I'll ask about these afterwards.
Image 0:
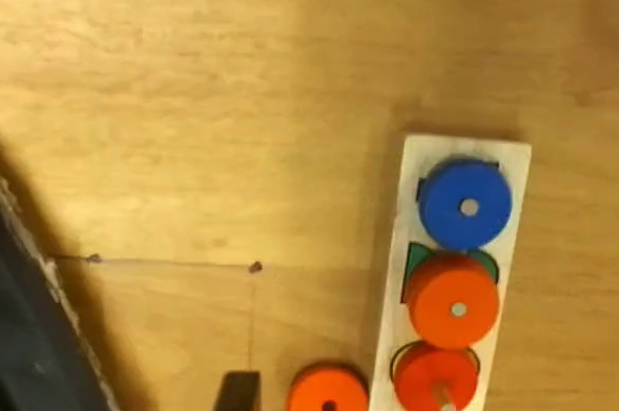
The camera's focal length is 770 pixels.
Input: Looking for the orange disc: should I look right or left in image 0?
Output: right
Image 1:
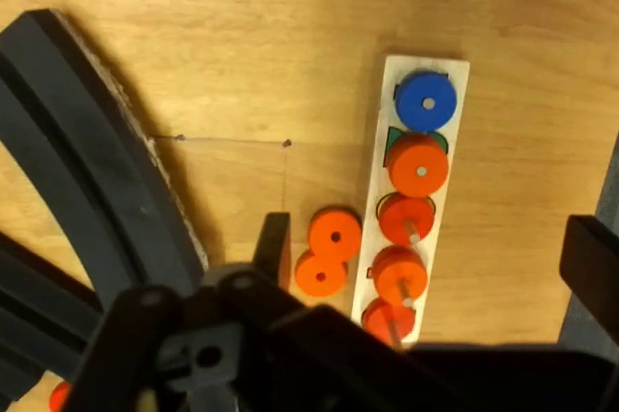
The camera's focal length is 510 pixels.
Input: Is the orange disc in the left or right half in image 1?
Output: right
